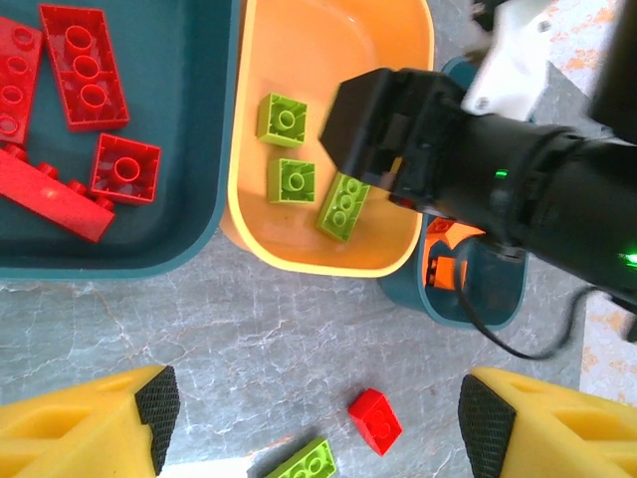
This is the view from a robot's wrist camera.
Query: Looking at the picture, is the orange container @ (304, 45) to the right or to the left of the fingertips?
Result: left
Query: Which direction should the gripper move sideways to line up with the red lego @ (76, 32)?
Result: left
Query: The orange container @ (304, 45) stays put; to reach it, must the red lego @ (76, 32) move farther from the camera or closer to it?
Result: farther
